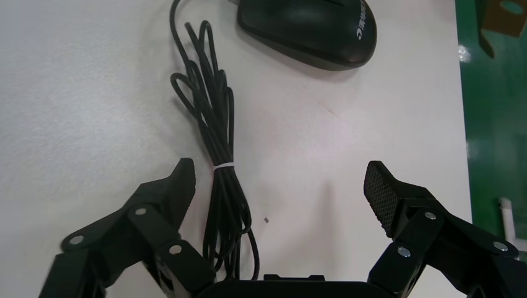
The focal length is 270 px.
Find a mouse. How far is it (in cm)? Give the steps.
Location: (320, 31)
Edges: (250, 35), (376, 35)
Size in pixels = 376 - 250 = 126 px
Physical size ≈ 9.7 cm
Depth = focal length × physical size / size in pixels = 270 × 9.7 / 126 = 20.8 cm
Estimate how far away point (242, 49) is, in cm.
20.0
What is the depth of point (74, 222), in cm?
15.6
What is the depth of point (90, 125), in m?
0.163
